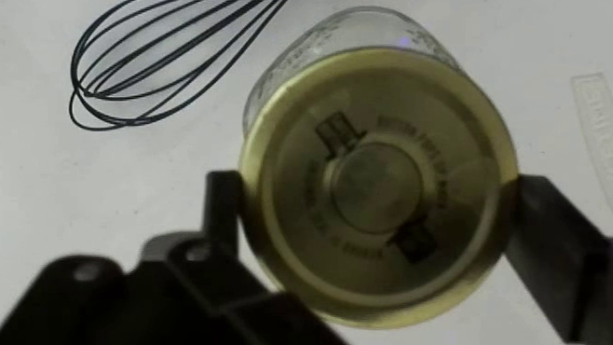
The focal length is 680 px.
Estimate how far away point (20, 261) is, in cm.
43.2
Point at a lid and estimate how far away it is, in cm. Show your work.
Location: (378, 159)
Opposite edges: (356, 324), (395, 48)
Apparent size = √((395 - 356)² + (324 - 48)²) = 279 px
True size ≈ 6.6 cm
Depth = focal length × true size / apparent size = 680 × 6.6 / 279 = 16.1 cm
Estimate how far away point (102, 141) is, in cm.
40.9
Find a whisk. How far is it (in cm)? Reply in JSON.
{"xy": [204, 15], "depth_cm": 38.2}
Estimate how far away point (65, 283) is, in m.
0.11
